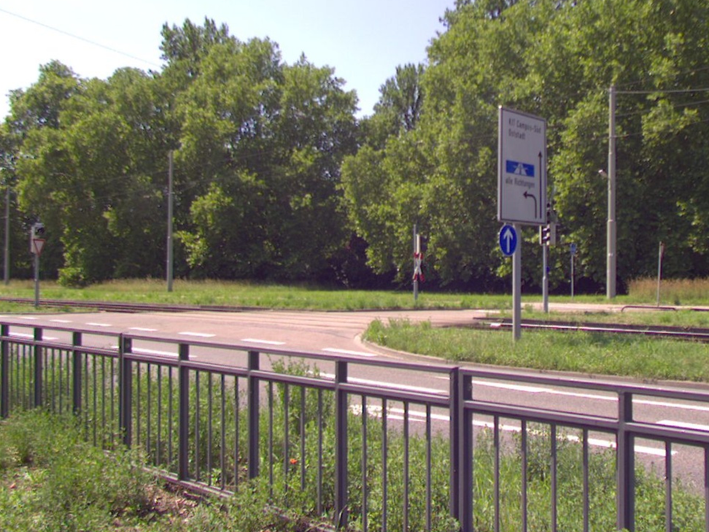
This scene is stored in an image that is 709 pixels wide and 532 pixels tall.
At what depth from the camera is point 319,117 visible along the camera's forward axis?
69.6m

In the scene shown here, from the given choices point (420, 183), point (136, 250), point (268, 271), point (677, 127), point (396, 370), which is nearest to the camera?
point (396, 370)

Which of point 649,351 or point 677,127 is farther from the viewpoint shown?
point 677,127

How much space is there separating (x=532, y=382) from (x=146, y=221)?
228 ft

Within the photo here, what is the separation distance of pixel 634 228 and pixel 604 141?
16.4ft

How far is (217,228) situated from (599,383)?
53.6m

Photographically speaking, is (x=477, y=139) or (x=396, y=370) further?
(x=477, y=139)

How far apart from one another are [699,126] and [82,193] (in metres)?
53.5

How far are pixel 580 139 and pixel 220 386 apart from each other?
35363mm

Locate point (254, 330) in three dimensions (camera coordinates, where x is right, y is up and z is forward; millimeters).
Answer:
(-2811, -1789, 21118)

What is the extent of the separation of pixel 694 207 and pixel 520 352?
31506 mm

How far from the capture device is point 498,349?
42.9 ft

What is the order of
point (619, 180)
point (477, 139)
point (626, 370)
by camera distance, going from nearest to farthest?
point (626, 370) → point (619, 180) → point (477, 139)

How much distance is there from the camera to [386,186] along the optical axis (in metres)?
58.2

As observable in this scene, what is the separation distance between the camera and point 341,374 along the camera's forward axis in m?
12.1

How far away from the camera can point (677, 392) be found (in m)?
9.91

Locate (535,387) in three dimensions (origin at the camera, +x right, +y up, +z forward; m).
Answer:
(2.66, -1.74, 10.56)

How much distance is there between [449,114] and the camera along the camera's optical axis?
159 ft

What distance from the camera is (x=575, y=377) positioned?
11.4 meters

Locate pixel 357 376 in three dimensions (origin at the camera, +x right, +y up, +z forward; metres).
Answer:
(0.06, -1.71, 11.54)

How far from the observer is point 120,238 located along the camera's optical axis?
70.0 meters

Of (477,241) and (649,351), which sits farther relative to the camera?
(477,241)

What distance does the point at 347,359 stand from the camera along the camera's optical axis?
14404mm
